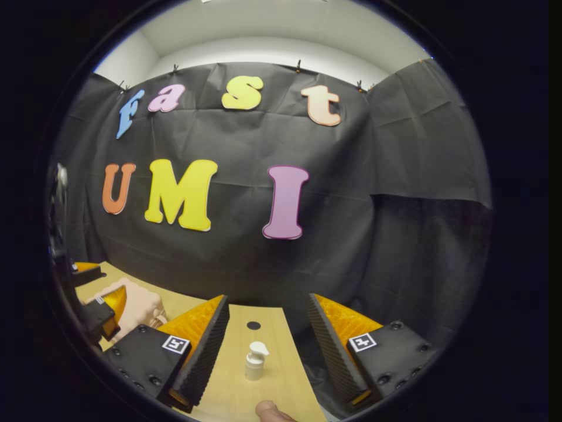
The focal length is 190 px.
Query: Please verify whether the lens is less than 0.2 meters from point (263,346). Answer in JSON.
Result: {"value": false}
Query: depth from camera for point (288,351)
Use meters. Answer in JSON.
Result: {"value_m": 0.452}
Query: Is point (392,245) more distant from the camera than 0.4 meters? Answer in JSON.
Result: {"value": true}
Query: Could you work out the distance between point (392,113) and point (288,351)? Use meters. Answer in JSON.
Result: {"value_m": 1.323}
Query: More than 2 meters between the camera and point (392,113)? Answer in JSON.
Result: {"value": false}
